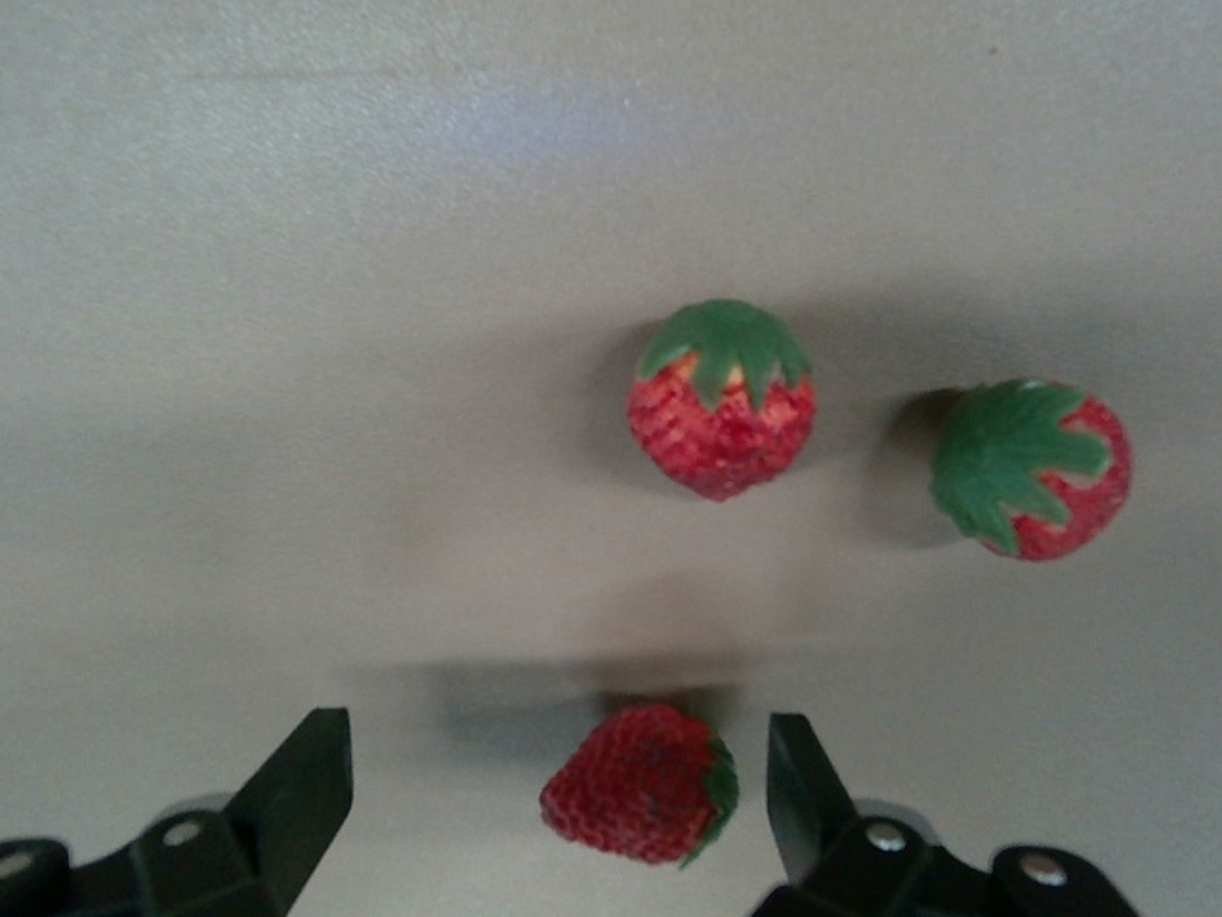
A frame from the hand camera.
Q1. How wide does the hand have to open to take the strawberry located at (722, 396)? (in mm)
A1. 30 mm

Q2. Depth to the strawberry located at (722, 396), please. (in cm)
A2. 11.6 cm

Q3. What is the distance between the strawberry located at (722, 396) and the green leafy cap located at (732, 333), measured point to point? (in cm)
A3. 1.1 cm

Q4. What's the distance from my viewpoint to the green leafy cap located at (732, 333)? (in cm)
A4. 11.8 cm

